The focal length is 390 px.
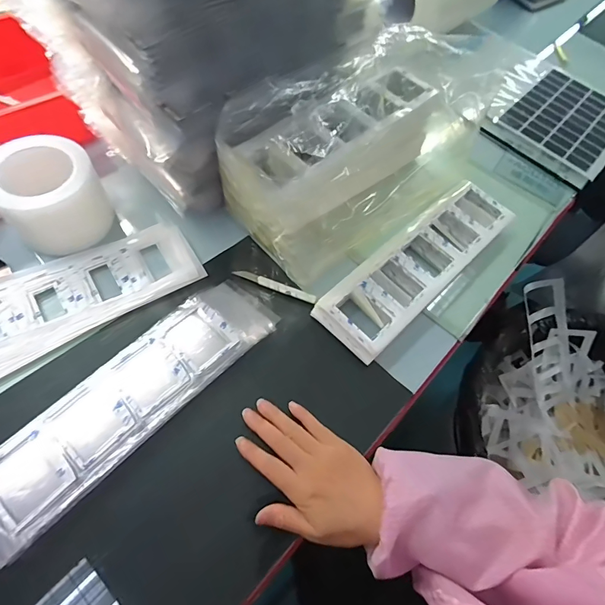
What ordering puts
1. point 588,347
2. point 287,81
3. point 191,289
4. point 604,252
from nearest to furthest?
point 287,81 → point 191,289 → point 588,347 → point 604,252

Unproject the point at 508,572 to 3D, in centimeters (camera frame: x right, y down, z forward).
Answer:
(18.2, 23.8, 34.8)

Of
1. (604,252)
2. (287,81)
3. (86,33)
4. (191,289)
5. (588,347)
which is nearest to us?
(86,33)

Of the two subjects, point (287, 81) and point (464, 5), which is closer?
point (287, 81)

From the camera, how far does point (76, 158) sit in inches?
18.00

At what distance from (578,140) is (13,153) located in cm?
87.0

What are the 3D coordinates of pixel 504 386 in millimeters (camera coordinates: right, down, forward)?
(406, 169, 785)

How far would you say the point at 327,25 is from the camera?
46.2 centimetres

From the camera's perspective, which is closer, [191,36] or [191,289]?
[191,36]

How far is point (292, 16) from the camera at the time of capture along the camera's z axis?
0.417 m

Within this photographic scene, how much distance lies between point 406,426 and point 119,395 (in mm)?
517

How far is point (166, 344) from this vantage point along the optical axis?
42.8 cm

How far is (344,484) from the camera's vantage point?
14.66 inches

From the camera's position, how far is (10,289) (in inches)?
17.98

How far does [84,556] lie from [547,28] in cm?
323.2

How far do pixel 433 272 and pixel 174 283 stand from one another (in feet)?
1.119

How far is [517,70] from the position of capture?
0.827 m

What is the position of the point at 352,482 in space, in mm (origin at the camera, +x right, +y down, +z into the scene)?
(47, 170, 374)

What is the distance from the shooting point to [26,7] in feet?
1.233

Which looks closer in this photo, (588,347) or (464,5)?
(588,347)

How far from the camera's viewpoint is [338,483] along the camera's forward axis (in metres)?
0.373

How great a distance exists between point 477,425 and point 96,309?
0.587 meters

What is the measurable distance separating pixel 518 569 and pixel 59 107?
0.714 metres
